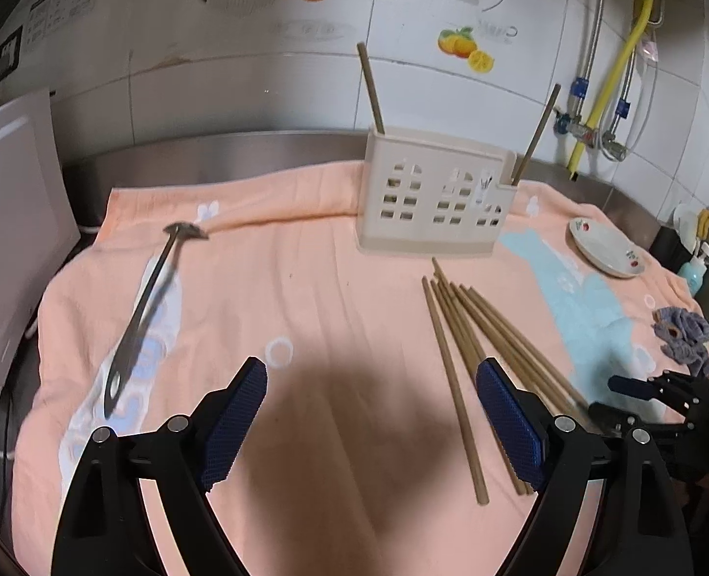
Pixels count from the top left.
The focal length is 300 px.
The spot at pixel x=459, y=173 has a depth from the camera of 291 millimeters.
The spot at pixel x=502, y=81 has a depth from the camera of 349 millimeters.
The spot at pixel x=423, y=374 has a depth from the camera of 239 millimeters.
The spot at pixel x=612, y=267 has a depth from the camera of 372 millimeters.
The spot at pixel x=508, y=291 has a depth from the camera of 335 millimeters.
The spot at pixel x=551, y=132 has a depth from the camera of 416 millimeters.
